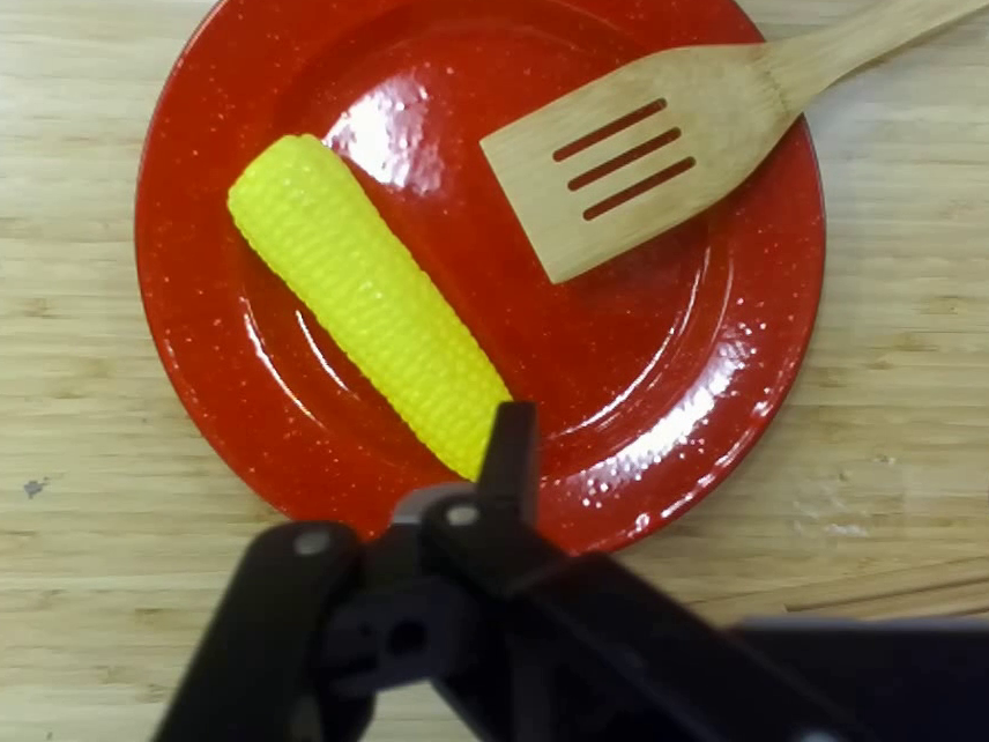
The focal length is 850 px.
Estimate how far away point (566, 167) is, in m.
0.30
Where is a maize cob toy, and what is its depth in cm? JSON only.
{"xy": [373, 309], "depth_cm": 29.4}
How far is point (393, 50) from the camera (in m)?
0.32
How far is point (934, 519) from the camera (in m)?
0.35
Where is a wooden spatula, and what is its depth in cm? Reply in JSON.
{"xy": [731, 118], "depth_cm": 30.5}
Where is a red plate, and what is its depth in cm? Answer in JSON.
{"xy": [194, 291], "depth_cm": 31.4}
